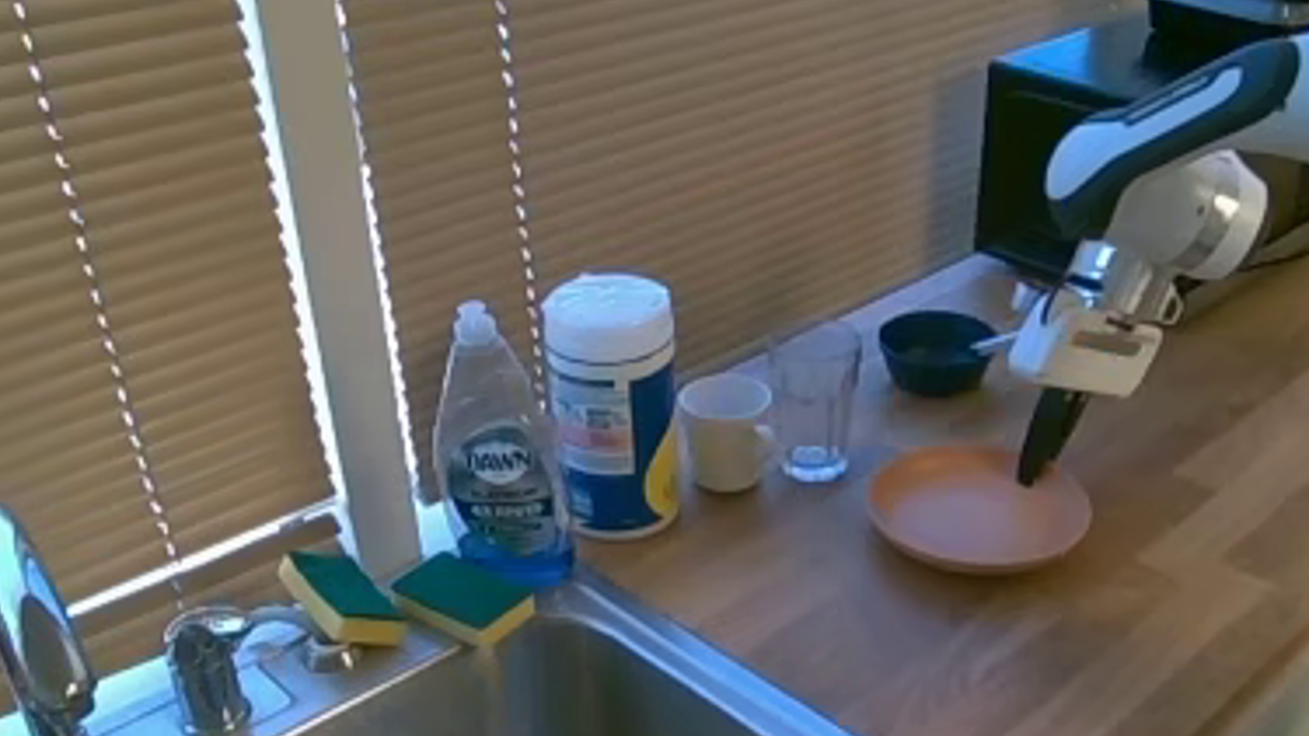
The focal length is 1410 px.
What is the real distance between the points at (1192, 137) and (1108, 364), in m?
0.312
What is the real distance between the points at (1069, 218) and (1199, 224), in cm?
9.8
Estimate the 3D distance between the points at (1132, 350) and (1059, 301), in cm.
14.9
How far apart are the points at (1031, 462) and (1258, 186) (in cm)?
30.9
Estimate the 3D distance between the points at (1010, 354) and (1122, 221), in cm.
15.5
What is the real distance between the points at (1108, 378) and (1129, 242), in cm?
19.5
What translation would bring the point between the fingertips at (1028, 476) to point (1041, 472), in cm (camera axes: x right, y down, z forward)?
1.0, -0.3, -1.2
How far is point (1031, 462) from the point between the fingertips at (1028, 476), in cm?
2.0
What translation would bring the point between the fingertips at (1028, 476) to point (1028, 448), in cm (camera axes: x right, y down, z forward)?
-0.3, -2.5, -1.5
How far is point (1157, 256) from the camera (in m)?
1.106
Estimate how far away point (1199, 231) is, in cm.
108.4
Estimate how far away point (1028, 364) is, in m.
1.171
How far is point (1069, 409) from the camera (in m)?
1.258
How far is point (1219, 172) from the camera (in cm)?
108.4
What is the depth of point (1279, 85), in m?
0.915
